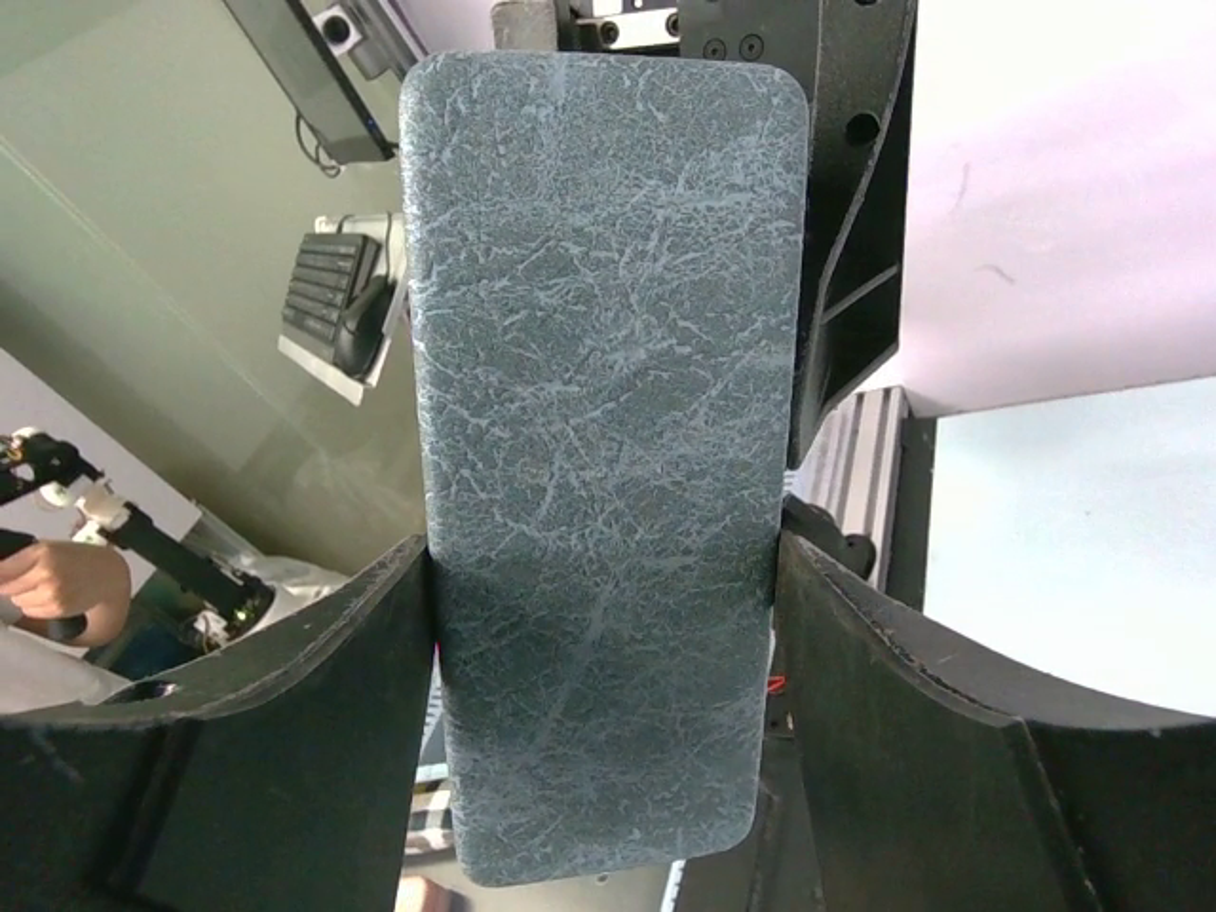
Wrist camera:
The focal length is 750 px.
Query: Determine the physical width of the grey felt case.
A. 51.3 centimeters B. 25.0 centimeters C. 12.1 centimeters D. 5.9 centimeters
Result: D.
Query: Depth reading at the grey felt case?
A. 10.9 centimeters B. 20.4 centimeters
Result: A.
